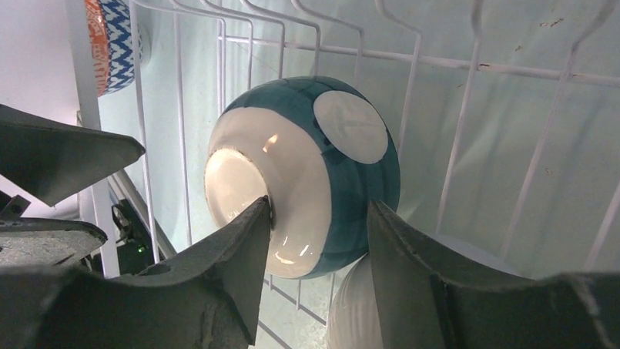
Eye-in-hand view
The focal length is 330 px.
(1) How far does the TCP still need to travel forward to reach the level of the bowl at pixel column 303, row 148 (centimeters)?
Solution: About 1.5cm.
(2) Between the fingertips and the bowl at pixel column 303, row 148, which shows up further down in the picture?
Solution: The fingertips.
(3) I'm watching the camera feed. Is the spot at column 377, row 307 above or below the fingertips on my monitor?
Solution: Below.
